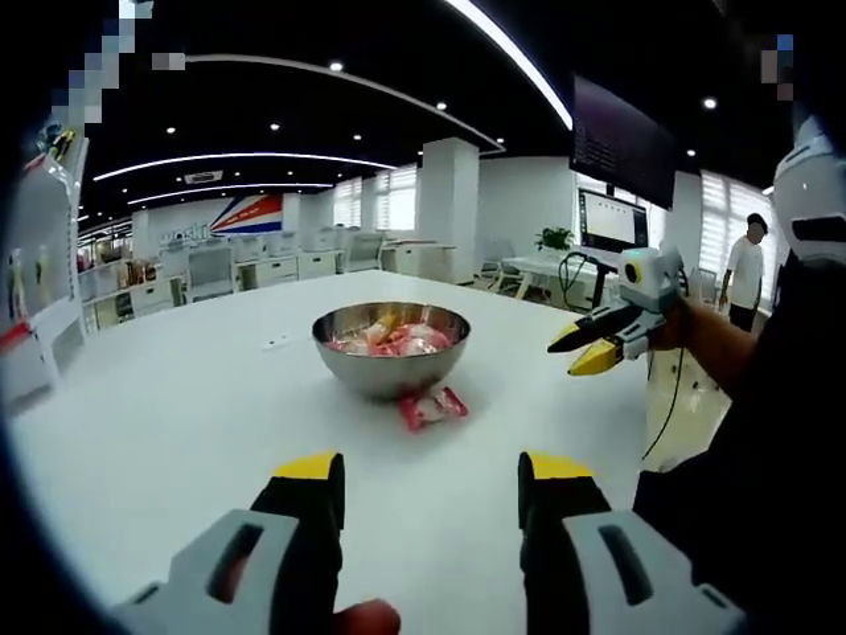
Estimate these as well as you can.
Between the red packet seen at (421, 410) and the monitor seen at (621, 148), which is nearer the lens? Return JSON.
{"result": "red packet"}
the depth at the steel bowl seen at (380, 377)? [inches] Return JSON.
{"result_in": 10.8}
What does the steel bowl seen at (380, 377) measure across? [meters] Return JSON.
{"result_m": 0.158}
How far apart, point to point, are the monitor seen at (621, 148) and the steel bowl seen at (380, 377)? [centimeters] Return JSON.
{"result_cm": 102.1}
